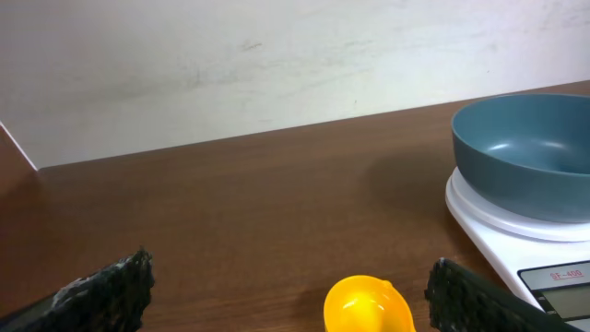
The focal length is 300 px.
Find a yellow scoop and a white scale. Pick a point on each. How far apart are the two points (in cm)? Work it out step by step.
Yellow scoop: pixel (365, 305), depth ≈ 23.7 cm
White scale: pixel (536, 250), depth ≈ 25.7 cm
Gap in the image plane ≈ 15.7 cm
Depth gap = 25.7 - 23.7 = 2.0 cm
Distance = sqrt(gap in the image plane^2 + depth gap^2) = sqrt(15.7^2 + 2.0^2) = 15.8 cm
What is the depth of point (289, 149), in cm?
53.9
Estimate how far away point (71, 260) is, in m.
0.372
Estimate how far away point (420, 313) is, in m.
0.249
